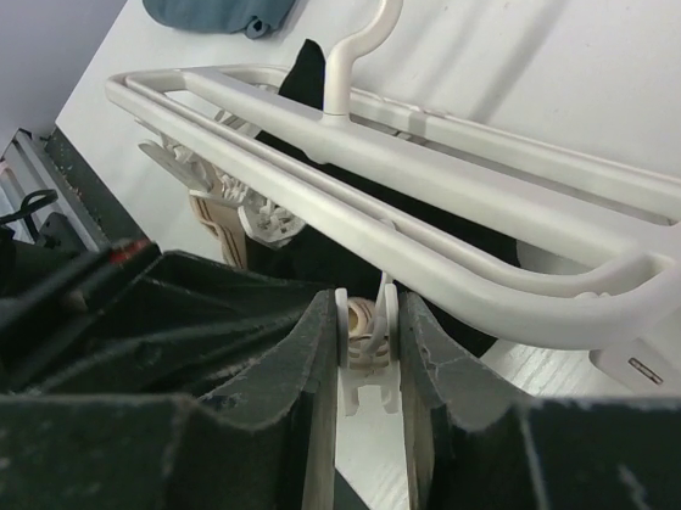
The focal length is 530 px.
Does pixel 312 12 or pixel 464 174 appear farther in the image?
pixel 312 12

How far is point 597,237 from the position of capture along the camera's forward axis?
0.515 feet

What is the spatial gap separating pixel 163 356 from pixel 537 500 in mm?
185

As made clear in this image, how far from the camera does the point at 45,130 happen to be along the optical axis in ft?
2.27

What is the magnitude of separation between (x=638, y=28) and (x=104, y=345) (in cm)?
29.1

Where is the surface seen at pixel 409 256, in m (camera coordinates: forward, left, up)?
(0.145, -0.020, 0.000)

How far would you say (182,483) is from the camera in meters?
0.03

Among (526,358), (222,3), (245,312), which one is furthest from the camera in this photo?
(222,3)

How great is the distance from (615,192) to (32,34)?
2.285 ft

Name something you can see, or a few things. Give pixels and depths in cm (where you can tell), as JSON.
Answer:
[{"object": "white clip", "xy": [363, 356], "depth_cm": 14.4}, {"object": "hanger", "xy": [617, 274]}]

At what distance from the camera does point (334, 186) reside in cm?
19.3

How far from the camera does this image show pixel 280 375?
0.289ft

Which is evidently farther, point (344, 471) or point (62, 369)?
point (344, 471)

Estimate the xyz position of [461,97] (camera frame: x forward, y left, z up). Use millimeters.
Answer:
(314, -74, 96)

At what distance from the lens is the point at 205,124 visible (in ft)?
0.85

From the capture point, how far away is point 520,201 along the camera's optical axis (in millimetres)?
177

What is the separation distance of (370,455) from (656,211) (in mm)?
189

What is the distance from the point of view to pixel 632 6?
10.45 inches
